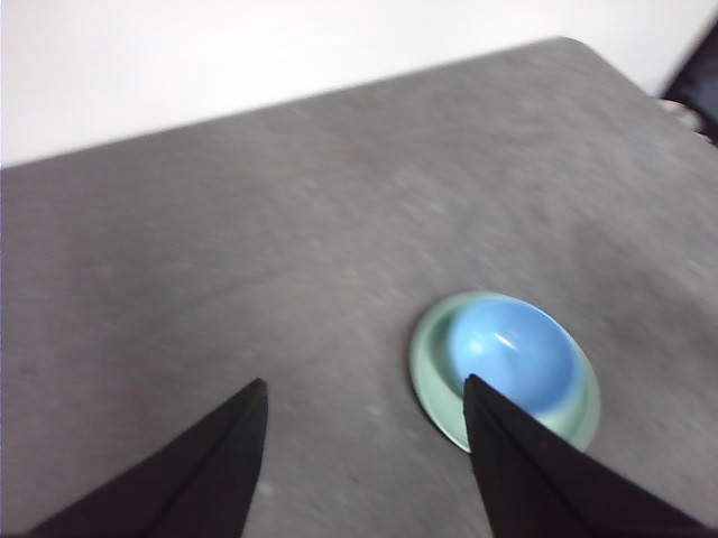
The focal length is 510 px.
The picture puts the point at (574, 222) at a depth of 29.1 inches.
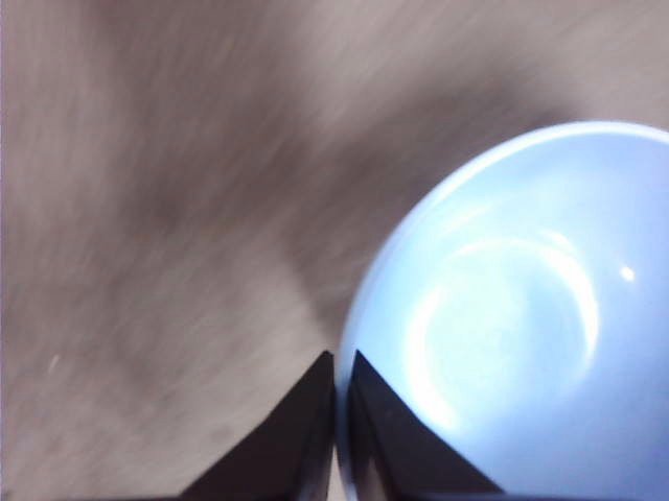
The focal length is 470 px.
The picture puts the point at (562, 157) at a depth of 5.0 inches.
